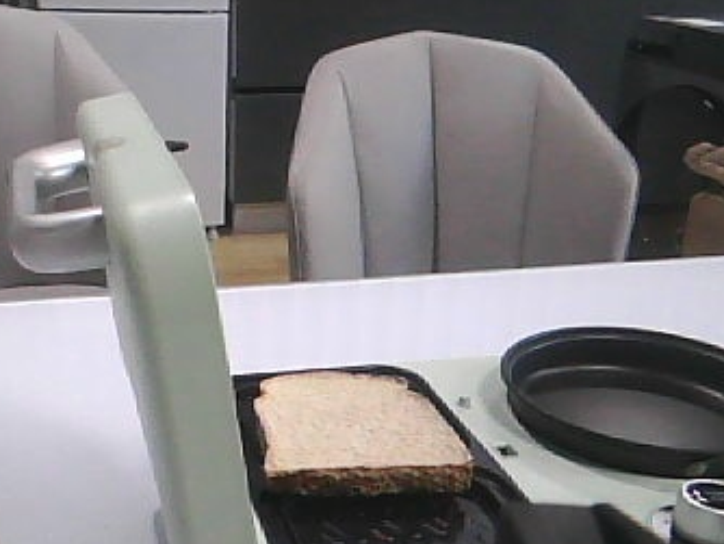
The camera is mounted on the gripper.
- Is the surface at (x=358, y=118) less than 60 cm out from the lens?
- no
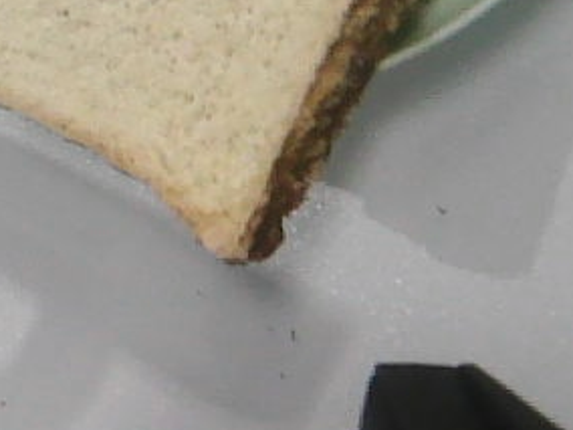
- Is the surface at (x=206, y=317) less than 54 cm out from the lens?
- yes
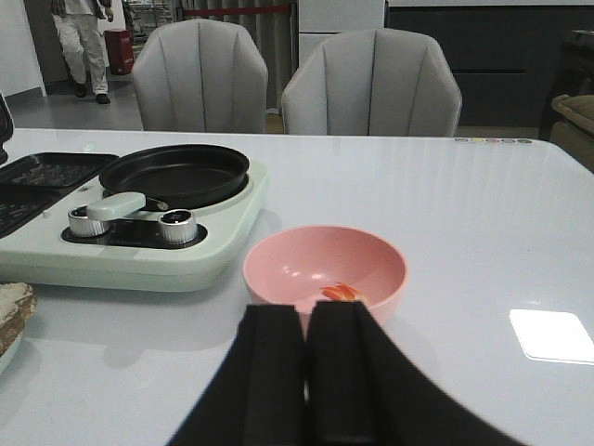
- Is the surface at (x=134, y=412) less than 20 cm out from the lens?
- no
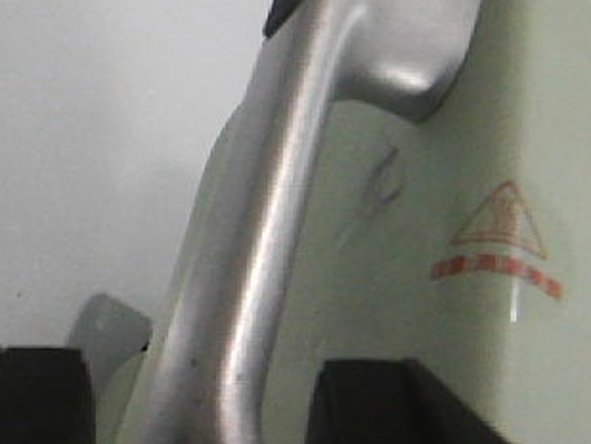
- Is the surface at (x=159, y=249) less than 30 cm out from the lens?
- no
